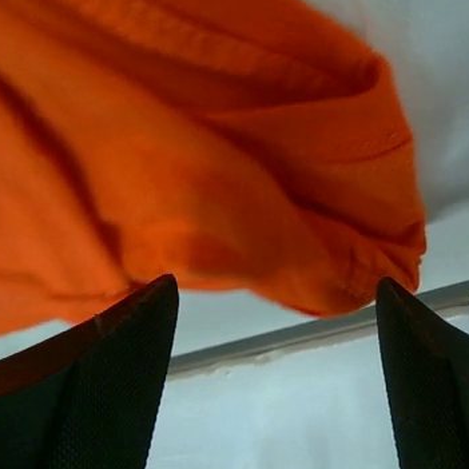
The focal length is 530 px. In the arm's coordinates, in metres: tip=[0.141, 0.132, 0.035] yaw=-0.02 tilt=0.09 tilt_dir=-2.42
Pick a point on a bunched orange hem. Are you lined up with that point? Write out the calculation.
Bunched orange hem: pixel (372, 239)
Going straight down, the gripper lands at: (280, 247)
Offset right in the picture ≈ 0.028 m
Offset up in the picture ≈ -0.003 m
Picture right, in the arm's axes = (cos(yaw), sin(yaw)) = (cos(-0.02), sin(-0.02)) = (1.000, -0.020)
Picture up, in the arm's axes = (-sin(yaw), cos(yaw)) = (0.020, 1.000)
Move = offset right × picture right + offset up × picture up = 0.028 × (1.000, -0.020) + (-0.003) × (0.020, 1.000) = (0.028, -0.004) m
Goal = tip + move = (0.141, 0.132) + (0.028, -0.004) = (0.169, 0.128) m
Distance to move = √(0.028² + (-0.004)²) = 0.028 m
Lined up (within 0.02 m)? 0.028 ≥ 0.02, so no
